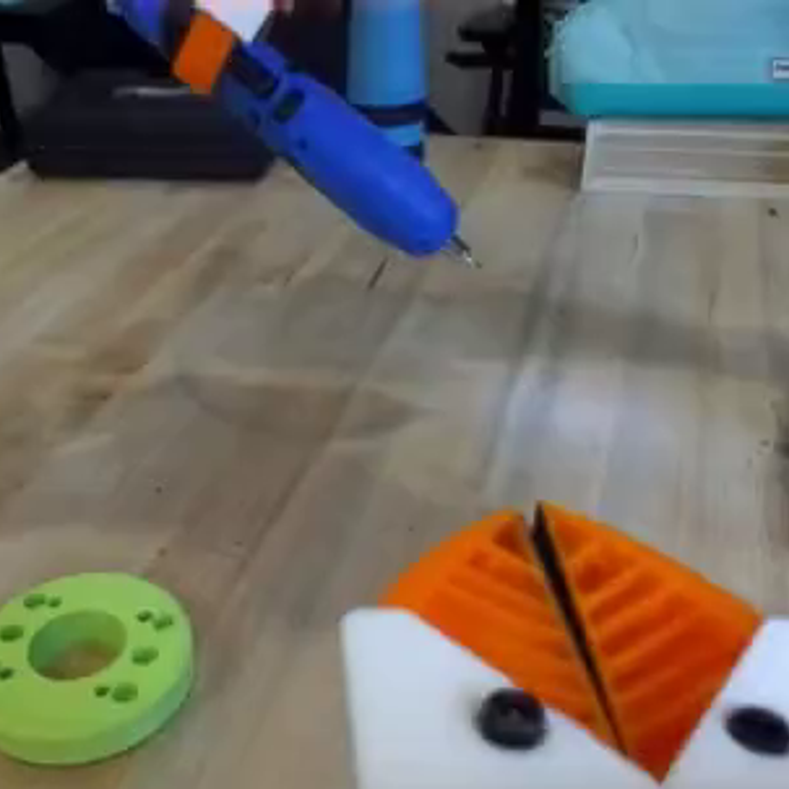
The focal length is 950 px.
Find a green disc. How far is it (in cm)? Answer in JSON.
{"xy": [82, 652], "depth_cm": 38.5}
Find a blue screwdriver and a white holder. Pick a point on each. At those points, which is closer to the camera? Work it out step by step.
Blue screwdriver: pixel (381, 186), depth ~ 47.5 cm
White holder: pixel (660, 157), depth ~ 77.8 cm
Depths: 47.5 < 77.8
Closer to the camera: blue screwdriver
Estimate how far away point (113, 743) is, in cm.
34.2
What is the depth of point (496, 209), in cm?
77.9
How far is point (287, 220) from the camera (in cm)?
78.5
